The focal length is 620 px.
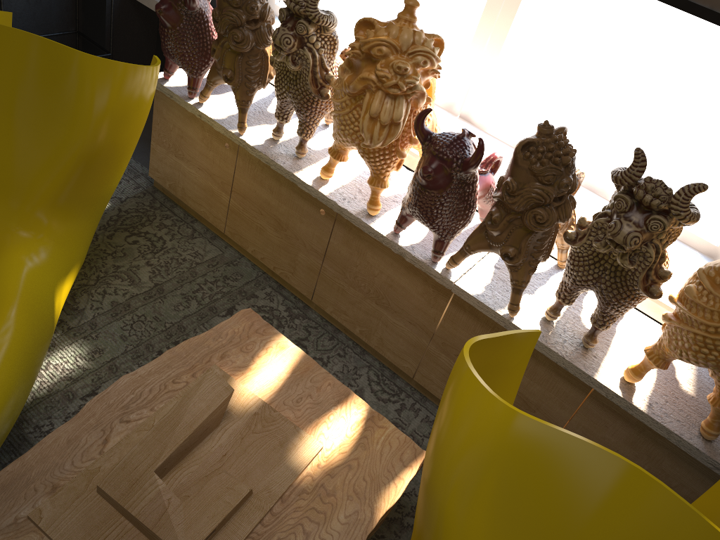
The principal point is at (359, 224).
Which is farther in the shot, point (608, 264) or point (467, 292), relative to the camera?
point (467, 292)

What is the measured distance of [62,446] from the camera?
1337mm

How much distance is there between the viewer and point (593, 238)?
1528mm

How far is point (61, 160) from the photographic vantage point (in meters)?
1.62

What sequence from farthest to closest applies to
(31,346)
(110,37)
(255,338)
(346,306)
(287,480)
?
(110,37) > (346,306) > (255,338) > (31,346) > (287,480)

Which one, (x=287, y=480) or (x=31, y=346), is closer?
(x=287, y=480)

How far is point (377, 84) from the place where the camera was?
1.61 m

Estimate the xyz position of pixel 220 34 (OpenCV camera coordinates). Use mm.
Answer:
(-441, -603, 1965)

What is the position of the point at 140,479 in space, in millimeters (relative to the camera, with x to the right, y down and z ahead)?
(-444, 515, 1257)

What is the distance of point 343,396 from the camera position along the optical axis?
5.37 ft

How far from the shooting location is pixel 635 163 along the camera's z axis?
137 cm

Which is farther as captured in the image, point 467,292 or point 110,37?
point 110,37

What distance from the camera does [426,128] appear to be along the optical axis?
1647 mm

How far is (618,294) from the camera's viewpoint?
1.54m

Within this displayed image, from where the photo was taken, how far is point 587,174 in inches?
94.1

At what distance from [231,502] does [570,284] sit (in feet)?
3.23

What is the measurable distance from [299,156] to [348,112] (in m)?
0.39

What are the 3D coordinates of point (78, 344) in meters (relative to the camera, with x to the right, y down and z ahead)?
(-0.86, 0.37, 1.90)

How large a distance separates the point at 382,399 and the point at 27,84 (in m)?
1.39

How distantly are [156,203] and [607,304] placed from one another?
1769 mm

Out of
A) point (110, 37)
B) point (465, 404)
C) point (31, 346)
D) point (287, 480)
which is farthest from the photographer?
point (110, 37)

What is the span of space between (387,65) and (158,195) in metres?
1.37

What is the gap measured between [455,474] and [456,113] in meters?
1.84
